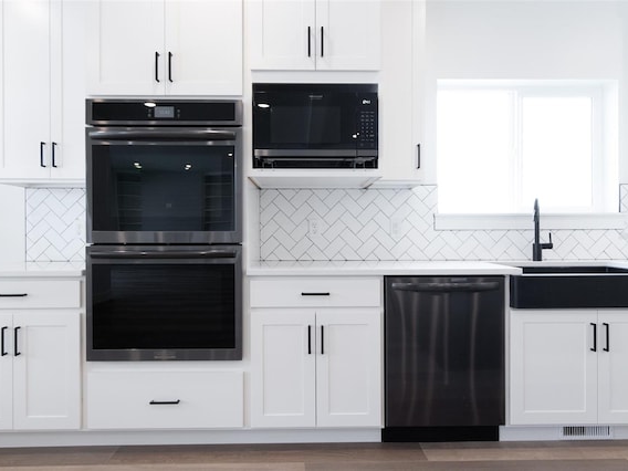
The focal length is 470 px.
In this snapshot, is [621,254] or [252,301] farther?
[621,254]

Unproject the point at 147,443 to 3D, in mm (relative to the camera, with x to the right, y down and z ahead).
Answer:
(-858, 1074, 2420)

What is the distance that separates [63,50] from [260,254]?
62.3 inches

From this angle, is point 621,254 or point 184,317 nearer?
point 184,317

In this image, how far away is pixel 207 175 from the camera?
2343mm

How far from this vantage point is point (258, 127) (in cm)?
240

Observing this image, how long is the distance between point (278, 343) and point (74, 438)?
3.82 feet

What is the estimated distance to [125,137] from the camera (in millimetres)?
2322

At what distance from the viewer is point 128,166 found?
7.65ft

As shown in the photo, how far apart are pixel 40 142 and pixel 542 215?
3049 mm

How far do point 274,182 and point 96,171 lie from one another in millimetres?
969

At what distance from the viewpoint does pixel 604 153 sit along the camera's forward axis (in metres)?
3.26

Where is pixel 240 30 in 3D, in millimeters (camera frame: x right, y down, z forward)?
(-374, -1041, 2395)

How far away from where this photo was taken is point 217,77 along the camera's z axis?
2389 millimetres

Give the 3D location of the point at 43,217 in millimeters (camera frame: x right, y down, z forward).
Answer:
(-1710, -115, 2956)

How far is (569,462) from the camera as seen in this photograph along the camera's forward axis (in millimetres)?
2296

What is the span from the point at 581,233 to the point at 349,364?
6.09ft

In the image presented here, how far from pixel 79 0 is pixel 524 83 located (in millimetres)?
2746

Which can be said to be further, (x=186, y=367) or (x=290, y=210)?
(x=290, y=210)

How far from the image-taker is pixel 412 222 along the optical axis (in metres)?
3.08

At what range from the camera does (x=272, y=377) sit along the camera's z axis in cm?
236
